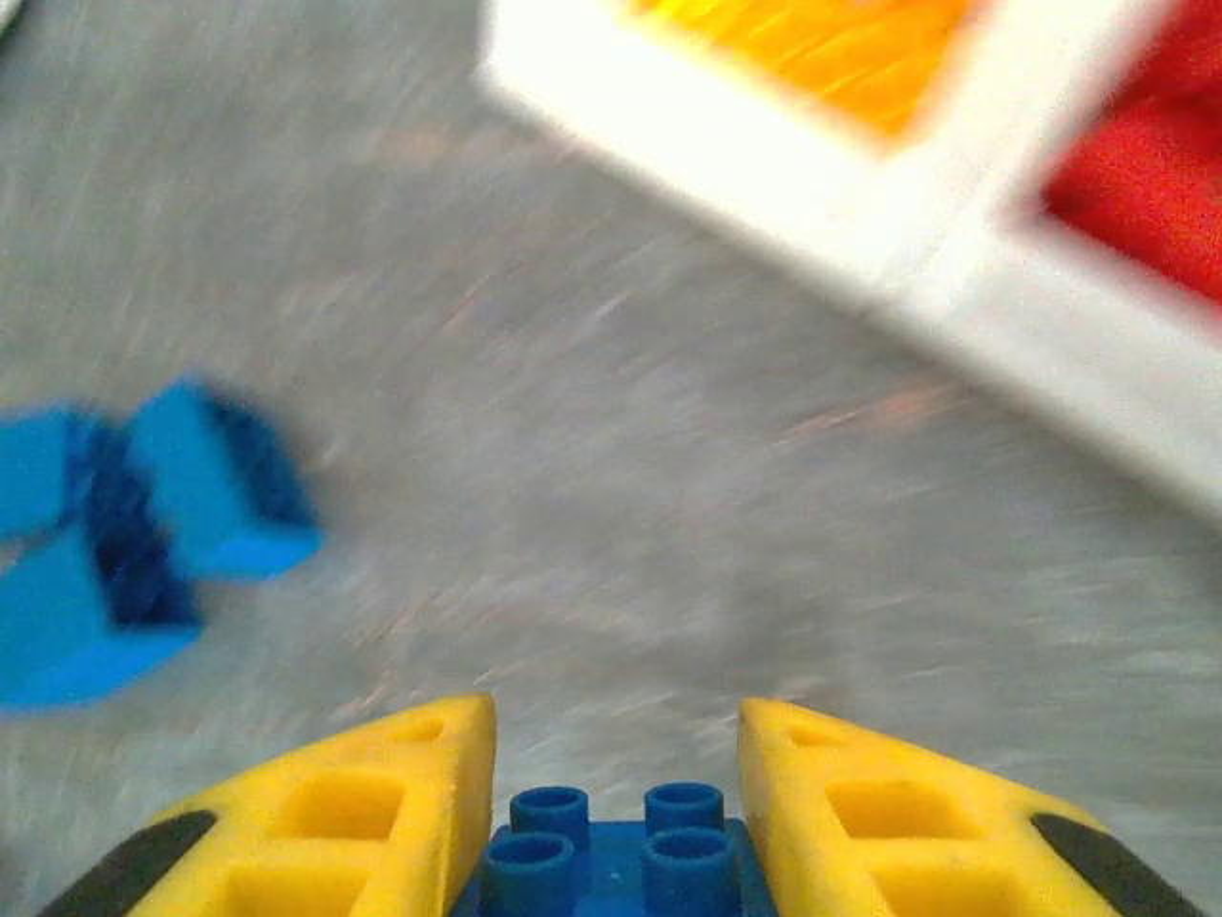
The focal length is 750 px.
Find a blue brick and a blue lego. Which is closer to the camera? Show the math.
Blue brick: pixel (231, 501), depth ≈ 18.0 cm
Blue lego: pixel (694, 874), depth ≈ 6.8 cm
Compare the depths: 6.8 < 18.0
Answer: blue lego
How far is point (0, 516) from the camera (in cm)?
19.2
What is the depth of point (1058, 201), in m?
0.160
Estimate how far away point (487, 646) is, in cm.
19.3
